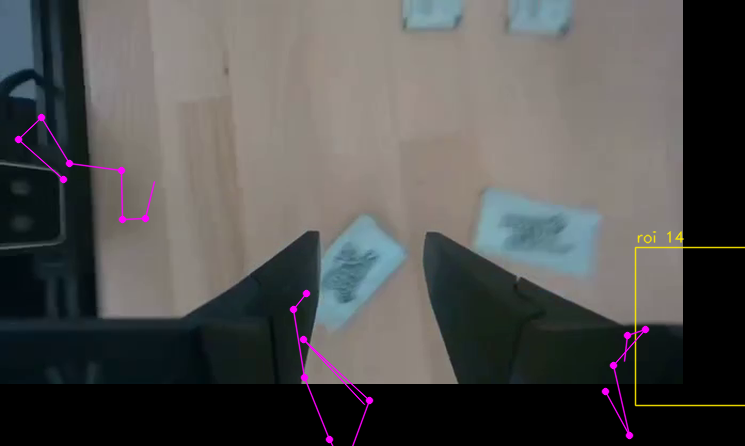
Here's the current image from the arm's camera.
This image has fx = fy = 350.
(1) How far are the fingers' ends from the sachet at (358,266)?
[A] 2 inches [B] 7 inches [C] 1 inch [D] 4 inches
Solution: [D] 4 inches
